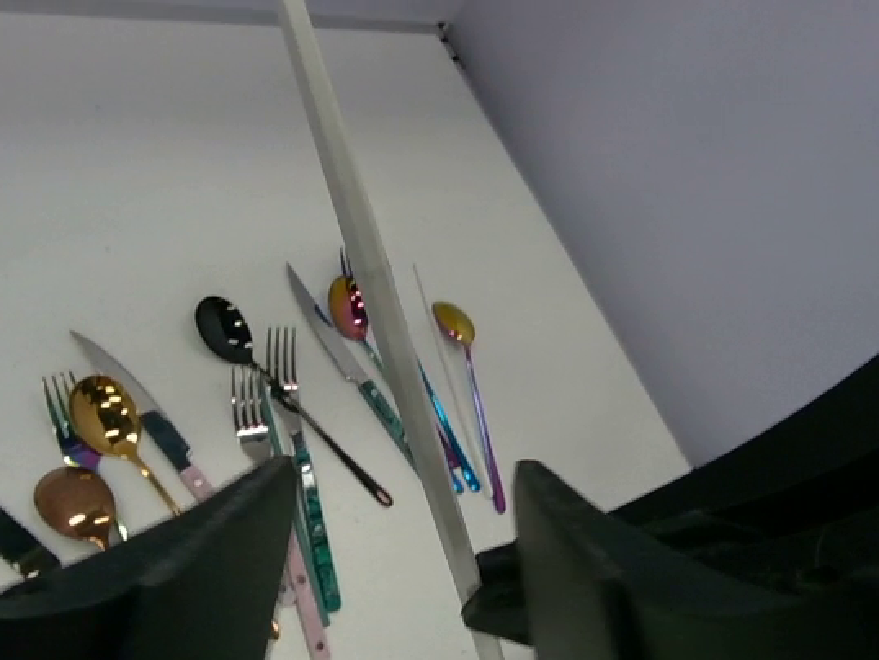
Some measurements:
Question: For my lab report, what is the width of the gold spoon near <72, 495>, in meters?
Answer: 0.048 meters

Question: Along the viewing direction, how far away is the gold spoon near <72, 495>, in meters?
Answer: 0.381 meters

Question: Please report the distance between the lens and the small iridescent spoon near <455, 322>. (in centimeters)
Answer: 58.7 centimeters

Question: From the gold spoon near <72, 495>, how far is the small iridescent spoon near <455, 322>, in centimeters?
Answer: 34.0 centimeters

